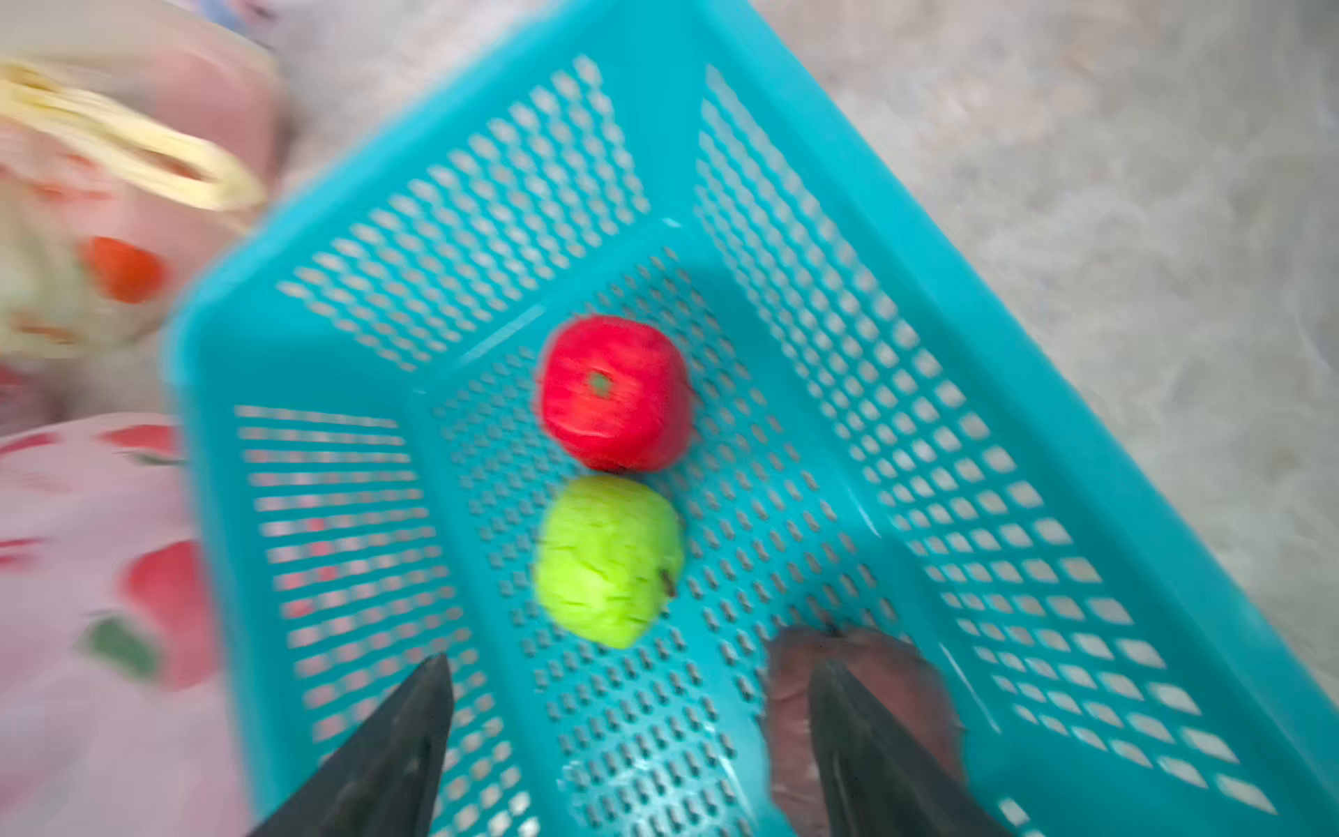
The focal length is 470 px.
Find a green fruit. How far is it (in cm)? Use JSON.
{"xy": [611, 550], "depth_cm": 18.4}
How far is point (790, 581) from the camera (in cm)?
21.6
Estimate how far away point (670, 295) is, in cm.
25.6
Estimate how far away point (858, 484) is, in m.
0.210
